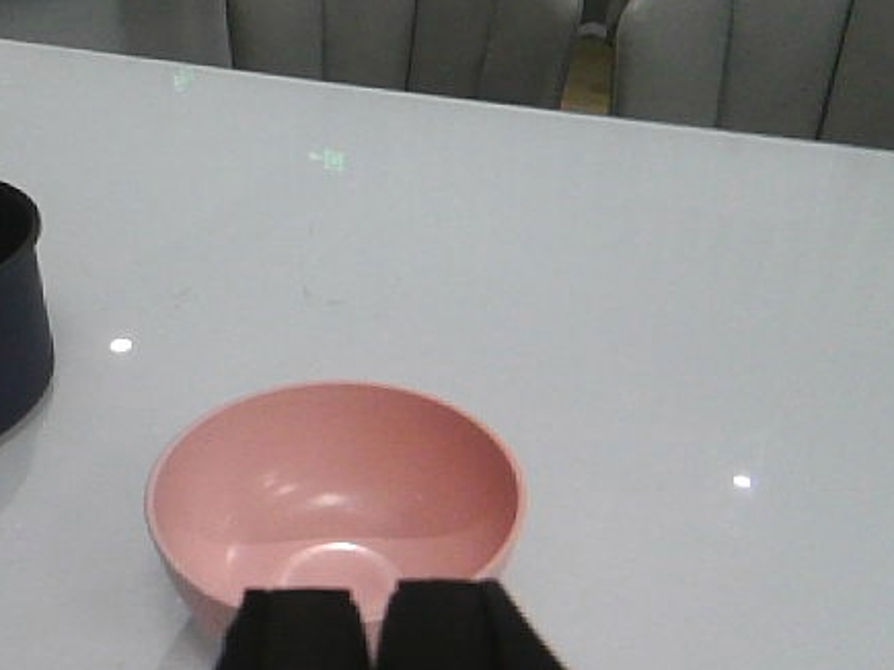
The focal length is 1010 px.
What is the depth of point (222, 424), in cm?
40.0
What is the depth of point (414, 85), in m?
1.412
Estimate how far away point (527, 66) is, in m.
1.251
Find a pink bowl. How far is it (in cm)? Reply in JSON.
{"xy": [358, 486], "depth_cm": 42.3}
